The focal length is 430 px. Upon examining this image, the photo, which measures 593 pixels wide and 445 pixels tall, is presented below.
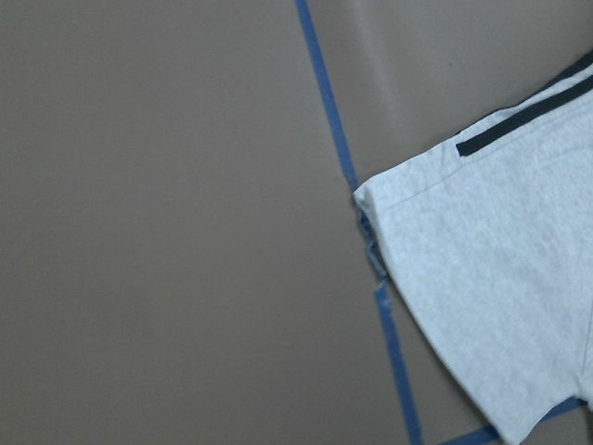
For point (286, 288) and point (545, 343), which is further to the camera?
point (545, 343)

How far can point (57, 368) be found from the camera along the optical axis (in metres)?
0.26

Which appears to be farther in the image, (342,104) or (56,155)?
(342,104)

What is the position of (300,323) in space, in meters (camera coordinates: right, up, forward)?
(0.003, -0.068, 0.298)

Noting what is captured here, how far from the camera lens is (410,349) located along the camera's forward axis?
1.015 ft

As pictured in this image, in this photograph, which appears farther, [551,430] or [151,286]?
[551,430]

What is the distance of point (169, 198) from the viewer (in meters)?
0.30

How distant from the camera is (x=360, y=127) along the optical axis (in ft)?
1.14

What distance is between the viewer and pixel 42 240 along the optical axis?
27.9 cm

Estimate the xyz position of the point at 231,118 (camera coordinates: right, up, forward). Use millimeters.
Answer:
(-50, 81, 327)

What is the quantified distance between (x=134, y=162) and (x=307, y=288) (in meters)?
0.15

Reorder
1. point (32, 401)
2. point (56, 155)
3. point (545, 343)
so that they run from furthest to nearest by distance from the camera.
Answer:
point (545, 343)
point (56, 155)
point (32, 401)

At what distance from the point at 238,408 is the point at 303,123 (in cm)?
21.1

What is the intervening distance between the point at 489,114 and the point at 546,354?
7.84 inches

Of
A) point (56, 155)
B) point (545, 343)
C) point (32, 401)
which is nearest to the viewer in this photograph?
point (32, 401)

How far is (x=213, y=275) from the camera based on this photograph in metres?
0.29

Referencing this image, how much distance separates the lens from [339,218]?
0.32 metres

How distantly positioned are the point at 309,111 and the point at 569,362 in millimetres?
275

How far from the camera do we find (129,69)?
12.65 inches

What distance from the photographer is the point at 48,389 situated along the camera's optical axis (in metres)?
0.26

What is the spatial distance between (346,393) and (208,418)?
93mm

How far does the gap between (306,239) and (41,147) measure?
193 millimetres

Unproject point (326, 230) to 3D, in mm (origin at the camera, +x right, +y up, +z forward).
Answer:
(22, -4, 319)
